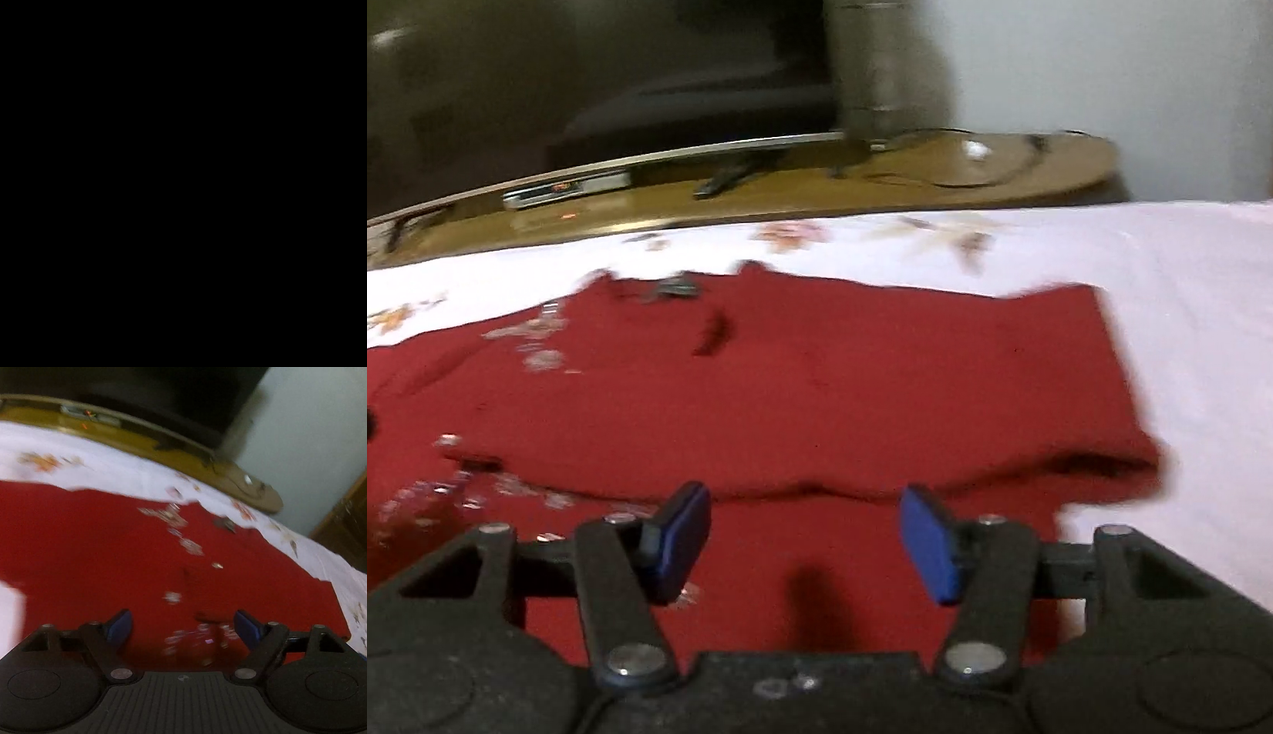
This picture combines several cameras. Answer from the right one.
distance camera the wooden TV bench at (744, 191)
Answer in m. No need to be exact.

about 0.87 meters

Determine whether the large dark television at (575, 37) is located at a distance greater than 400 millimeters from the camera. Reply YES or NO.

YES

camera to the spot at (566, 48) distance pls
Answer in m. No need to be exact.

about 0.80 meters

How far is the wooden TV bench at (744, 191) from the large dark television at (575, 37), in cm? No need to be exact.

about 42 centimeters

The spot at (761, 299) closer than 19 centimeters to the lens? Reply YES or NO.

NO

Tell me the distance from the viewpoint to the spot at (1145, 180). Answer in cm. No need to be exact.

about 105 centimeters

